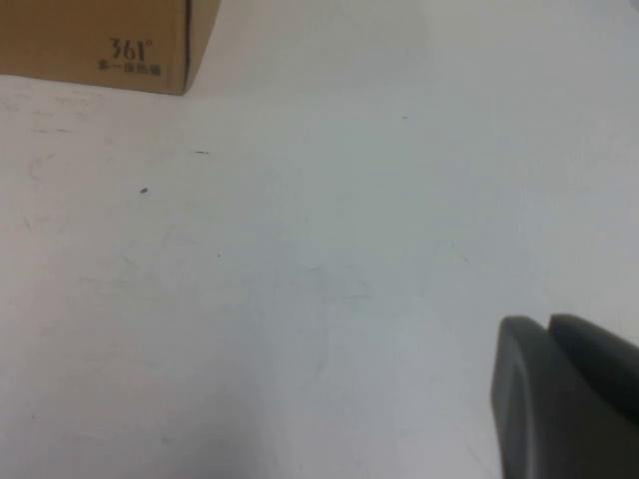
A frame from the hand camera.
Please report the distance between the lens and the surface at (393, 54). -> That's 0.460 m.
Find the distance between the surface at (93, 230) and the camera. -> 0.291 m or so.
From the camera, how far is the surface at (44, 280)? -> The camera is 0.266 m from the surface at (44, 280).
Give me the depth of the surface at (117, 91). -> 0.380 m from the camera.
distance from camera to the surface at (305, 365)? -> Approximately 0.248 m.
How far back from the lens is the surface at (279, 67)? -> Roughly 0.427 m.
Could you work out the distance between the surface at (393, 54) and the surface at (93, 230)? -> Somewhere around 0.274 m.
